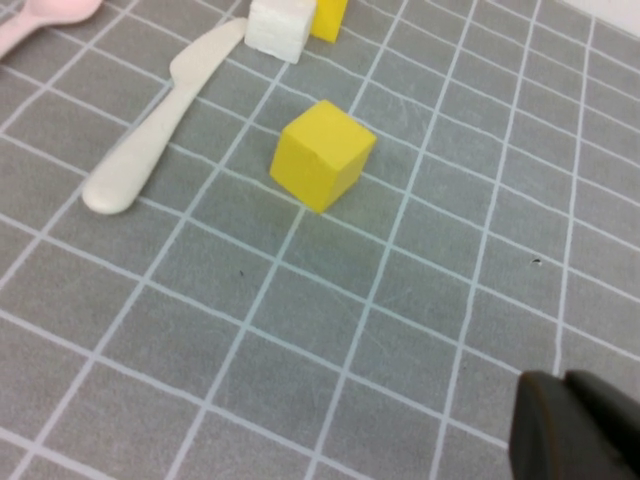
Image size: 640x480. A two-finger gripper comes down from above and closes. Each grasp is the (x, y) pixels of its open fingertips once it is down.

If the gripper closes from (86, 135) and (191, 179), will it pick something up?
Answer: Yes

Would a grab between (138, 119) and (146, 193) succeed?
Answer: No

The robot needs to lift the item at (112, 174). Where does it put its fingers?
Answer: [[101, 136], [181, 168]]

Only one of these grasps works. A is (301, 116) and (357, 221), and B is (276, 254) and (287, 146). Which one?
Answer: A

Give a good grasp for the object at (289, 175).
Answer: [[274, 136], [360, 202]]

